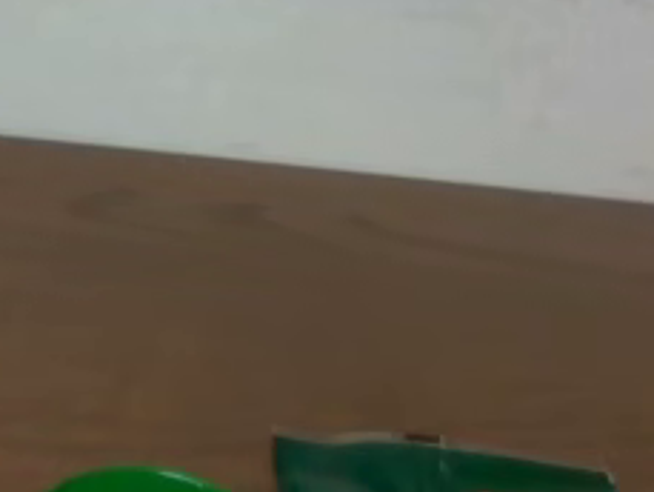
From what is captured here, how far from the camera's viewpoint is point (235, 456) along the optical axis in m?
0.370

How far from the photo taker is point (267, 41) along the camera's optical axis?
1.954 ft

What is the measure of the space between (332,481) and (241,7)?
1.070 ft

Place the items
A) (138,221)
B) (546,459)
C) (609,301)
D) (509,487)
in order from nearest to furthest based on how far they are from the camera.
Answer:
1. (509,487)
2. (546,459)
3. (138,221)
4. (609,301)

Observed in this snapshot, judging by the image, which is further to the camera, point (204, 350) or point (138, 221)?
point (138, 221)

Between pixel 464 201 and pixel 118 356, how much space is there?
30.5cm

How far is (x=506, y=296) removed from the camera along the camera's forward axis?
54.4cm

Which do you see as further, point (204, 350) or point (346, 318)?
point (346, 318)

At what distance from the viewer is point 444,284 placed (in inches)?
21.19

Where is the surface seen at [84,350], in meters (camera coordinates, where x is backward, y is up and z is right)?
(-0.405, -0.047, -0.108)

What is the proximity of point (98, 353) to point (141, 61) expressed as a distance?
24.3cm

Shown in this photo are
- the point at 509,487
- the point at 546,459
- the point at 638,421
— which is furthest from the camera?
the point at 638,421

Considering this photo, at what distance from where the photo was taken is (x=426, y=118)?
0.642 m

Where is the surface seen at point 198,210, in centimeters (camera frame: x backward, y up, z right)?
(-55.1, 2.1, -7.7)

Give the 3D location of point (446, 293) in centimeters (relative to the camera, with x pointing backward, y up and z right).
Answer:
(-53.2, -2.6, 6.1)

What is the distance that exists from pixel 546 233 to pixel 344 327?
0.204 m

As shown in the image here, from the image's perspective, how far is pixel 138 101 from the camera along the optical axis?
1.959ft

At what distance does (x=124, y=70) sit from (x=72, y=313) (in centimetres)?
21.2

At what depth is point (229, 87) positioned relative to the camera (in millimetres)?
604

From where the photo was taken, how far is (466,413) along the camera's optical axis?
43.6 centimetres

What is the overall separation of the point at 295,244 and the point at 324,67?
0.437 ft

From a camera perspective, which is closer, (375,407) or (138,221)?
(375,407)

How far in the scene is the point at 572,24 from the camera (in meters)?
0.630
